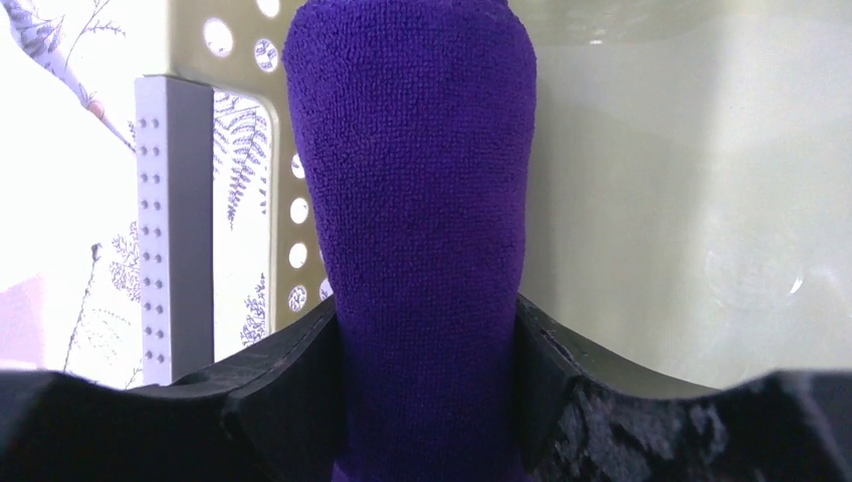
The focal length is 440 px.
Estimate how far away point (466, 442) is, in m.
0.11
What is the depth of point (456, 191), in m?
0.10
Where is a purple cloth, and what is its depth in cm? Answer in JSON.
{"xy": [412, 69], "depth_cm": 9.1}
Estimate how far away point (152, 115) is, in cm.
9.8
